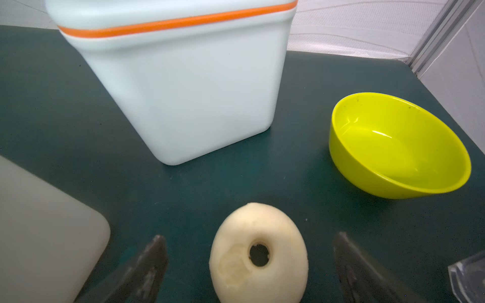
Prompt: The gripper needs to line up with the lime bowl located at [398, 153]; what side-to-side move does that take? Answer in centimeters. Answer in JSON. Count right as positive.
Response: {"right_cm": 17.2}

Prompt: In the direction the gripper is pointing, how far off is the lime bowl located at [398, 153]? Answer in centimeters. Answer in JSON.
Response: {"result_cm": 11.1}

